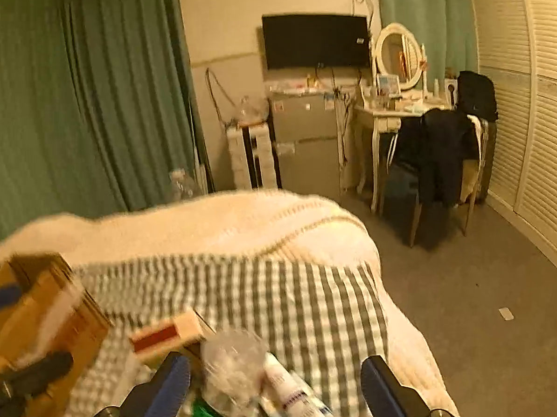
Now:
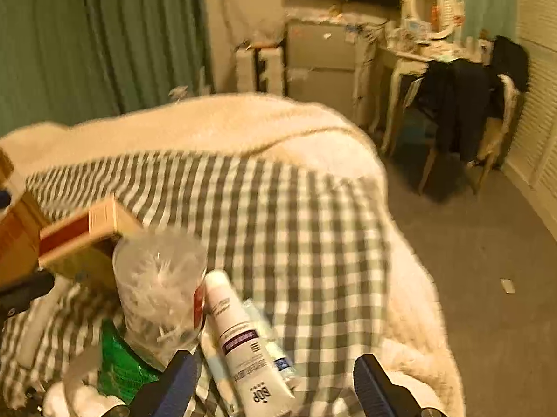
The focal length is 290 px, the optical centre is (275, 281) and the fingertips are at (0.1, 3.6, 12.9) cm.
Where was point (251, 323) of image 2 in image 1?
[300, 387]
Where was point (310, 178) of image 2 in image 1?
[322, 273]
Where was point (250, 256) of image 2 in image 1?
[287, 340]
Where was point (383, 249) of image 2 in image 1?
[380, 322]
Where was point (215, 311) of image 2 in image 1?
[274, 383]
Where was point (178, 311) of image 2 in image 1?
[248, 385]
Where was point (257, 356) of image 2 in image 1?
[308, 407]
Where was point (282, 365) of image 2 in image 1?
[324, 411]
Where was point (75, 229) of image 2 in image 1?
[165, 334]
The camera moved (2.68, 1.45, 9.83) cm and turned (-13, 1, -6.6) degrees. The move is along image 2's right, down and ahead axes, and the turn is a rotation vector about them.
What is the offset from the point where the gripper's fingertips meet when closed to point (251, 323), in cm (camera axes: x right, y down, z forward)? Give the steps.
Same point in image 1: (300, 387)
Lens distortion: small
Without the rotation = (300, 387) rotated by (13, -1, 6.6) degrees = (286, 319)
Shift in x = 286 − 251 = 35 px
Pixels from centre = 286 − 275 = 11 px
Depth = (focal length × move right − pixels from centre × move ahead) / shift = (290 × 2.68 − 11 × 9.83) / 35 = (777.2 − 108.13) / 35 = 669.07 / 35 = 19.1 cm
Right of the camera = (x − centre x) × depth / focal length = (251 − 275) × 19.1 / 290 = -1.6 cm
Down from the camera = (y − centre y) × depth / focal length = (323 − 281) × 19.1 / 290 = 2.8 cm
Offset = (right, down, depth) − fingertips = (-1.6, 2.8, 19.1) − (0.1, 3.6, 12.9) = (-1.7, -0.8, 6.2) cm
Between the fingers? no
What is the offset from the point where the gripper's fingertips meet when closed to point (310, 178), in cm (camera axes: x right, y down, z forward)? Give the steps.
Same point in image 1: (322, 273)
Lens distortion: too large to triangulate
Estimated depth ≈ 29.2 cm
Right of the camera ≈ 3.8 cm
Down from the camera ≈ -11.0 cm
Offset = (right, down, depth) − fingertips = (3.8, -11.0, 29.2) − (0.1, 3.6, 12.9) = (3.7, -14.6, 16.3) cm
Between the fingers? no
